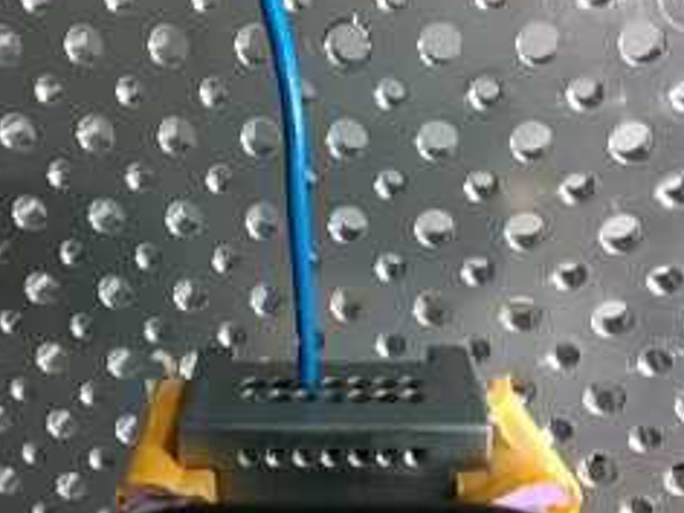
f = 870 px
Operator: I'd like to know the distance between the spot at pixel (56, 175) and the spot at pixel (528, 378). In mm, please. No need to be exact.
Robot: Approximately 124mm.
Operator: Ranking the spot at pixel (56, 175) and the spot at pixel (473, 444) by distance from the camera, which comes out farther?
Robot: The spot at pixel (56, 175), I'd say.
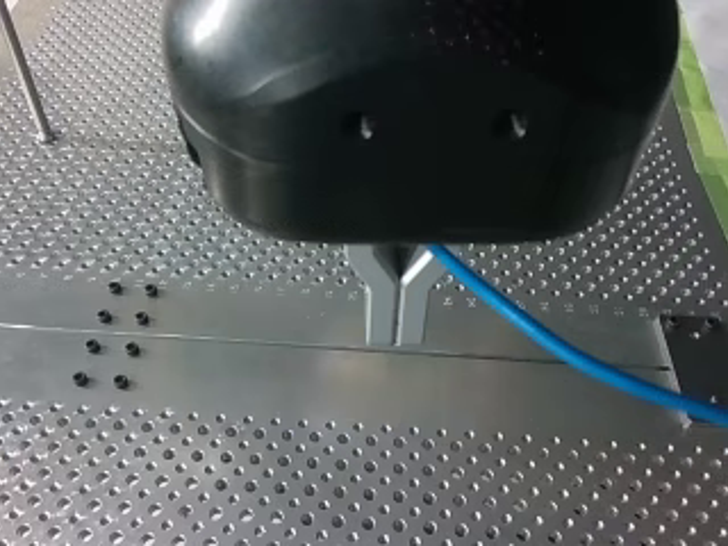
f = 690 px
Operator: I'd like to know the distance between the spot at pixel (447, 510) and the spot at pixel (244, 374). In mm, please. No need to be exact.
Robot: Approximately 179mm.
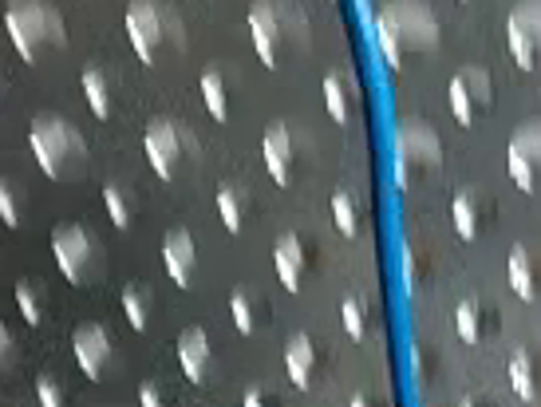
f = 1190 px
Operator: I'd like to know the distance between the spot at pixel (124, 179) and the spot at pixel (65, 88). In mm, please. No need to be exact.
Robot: Approximately 17mm.
